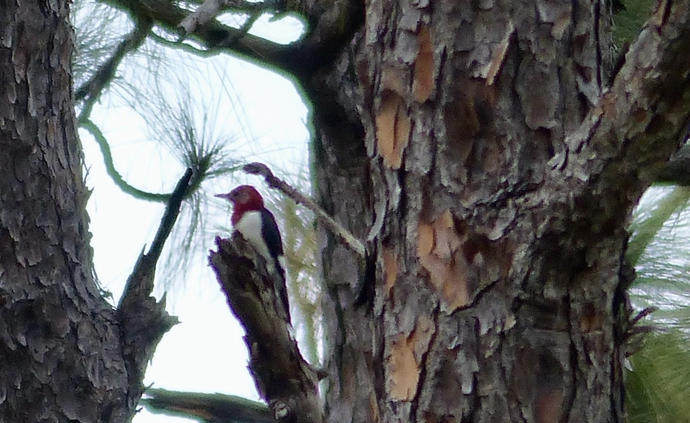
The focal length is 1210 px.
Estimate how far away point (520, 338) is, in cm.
126.2
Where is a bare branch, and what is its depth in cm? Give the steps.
Position in the image: (142, 303)
Endpoints: (131, 399), (187, 169)
Span in pixels = sqrt((187 - 131)^2 + (399 - 169)^2) = 237 px
Real span ≈ 31.7 cm
Distance = focal length * real span / span in pixels = 1210 * 31.7 / 237 = 161.8 cm
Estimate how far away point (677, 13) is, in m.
1.109
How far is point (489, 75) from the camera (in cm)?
133.1
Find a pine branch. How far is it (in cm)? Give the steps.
Position in the image: (110, 68)
Endpoints: (77, 120), (148, 19)
Span in pixels = sqrt((148 - 77)^2 + (120 - 19)^2) = 123 px
Real span ≈ 19.9 cm
Distance = focal length * real span / span in pixels = 1210 * 19.9 / 123 = 195.8 cm
